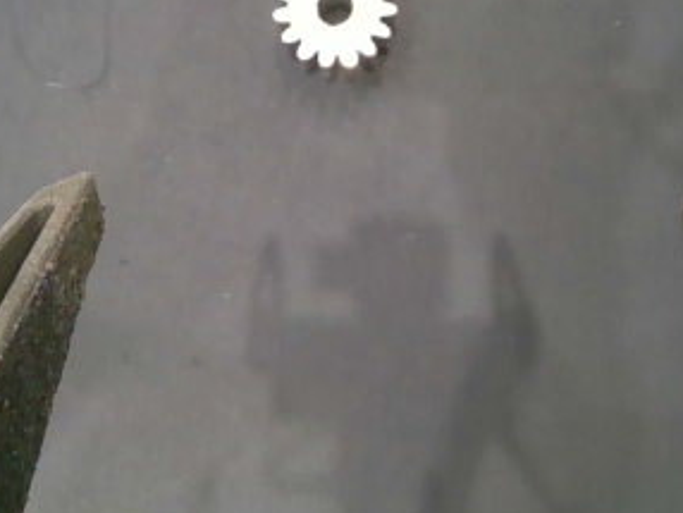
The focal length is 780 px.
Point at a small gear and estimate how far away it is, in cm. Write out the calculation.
Location: (335, 13)
Edges: (286, 3), (393, 15)
Apparent size = sqrt((393 - 286)**2 + (15 - 3)**2) = 108 px
Physical size ~ 4.4 cm
Distance = focal length * physical size / apparent size = 780 * 4.4 / 108 = 31.8 cm
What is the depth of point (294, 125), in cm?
35.3
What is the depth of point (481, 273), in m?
0.350
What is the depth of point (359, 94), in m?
0.351
